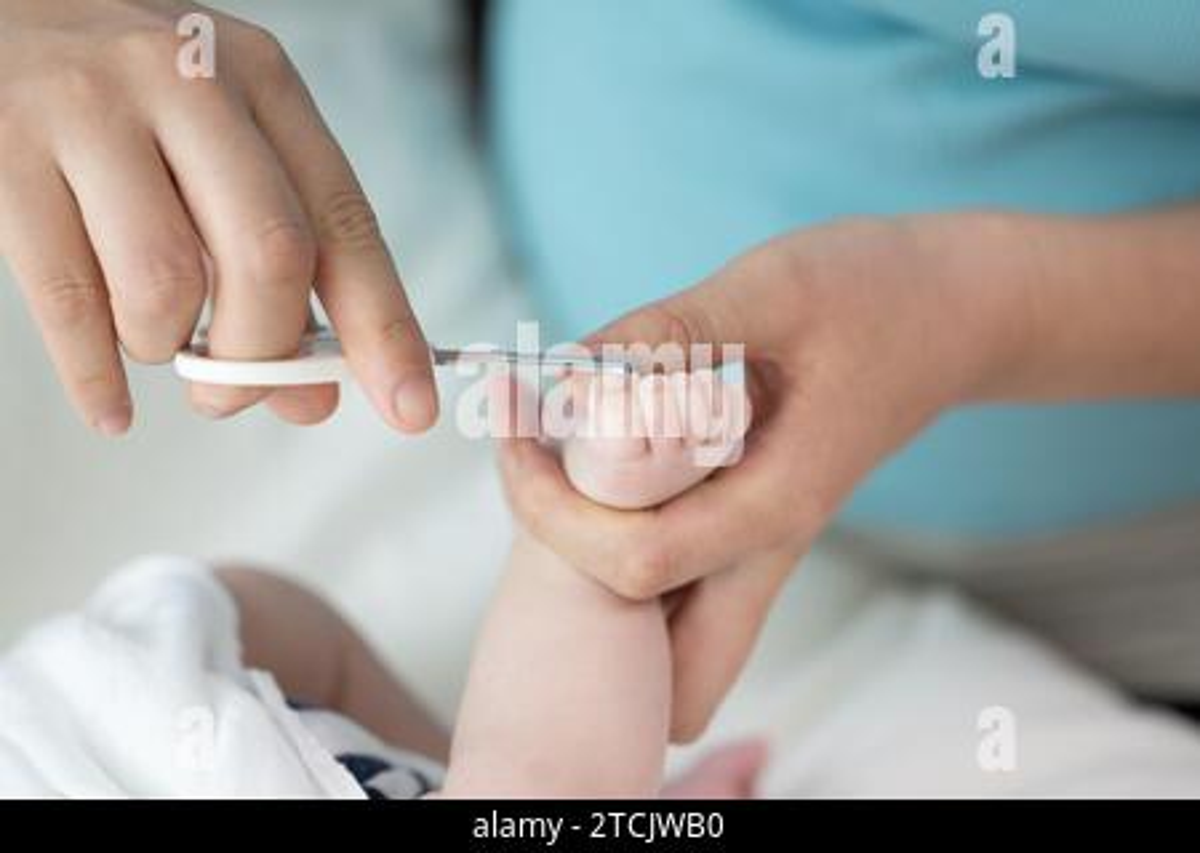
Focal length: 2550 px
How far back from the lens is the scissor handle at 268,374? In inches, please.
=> 20.3
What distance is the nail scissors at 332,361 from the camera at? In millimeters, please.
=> 521
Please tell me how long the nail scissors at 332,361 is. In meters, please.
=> 0.091
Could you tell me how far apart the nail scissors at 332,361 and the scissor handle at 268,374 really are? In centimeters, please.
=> 1.4
